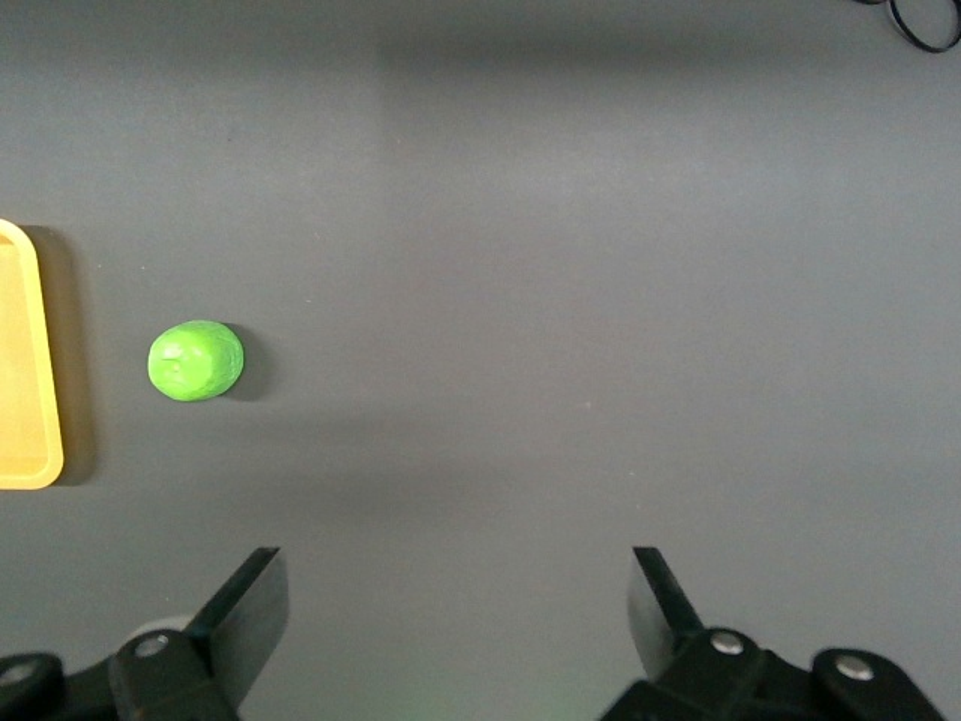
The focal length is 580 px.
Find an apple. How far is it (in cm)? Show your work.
Pixel: (194, 361)
Opposite edges: (196, 320), (196, 401)
Size in the image = 401 - 320 = 81 px
Real size: about 7.5 cm
Depth = focal length * real size / size in the image = 580 * 7.5 / 81 = 53.7 cm
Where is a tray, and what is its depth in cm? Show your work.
Pixel: (26, 361)
Opposite edges: (33, 245), (33, 488)
Size in the image = 488 - 245 = 243 px
Real size: about 24.3 cm
Depth = focal length * real size / size in the image = 580 * 24.3 / 243 = 58.0 cm
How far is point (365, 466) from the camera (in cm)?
60.1
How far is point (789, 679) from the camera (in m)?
0.10
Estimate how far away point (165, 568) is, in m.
0.63
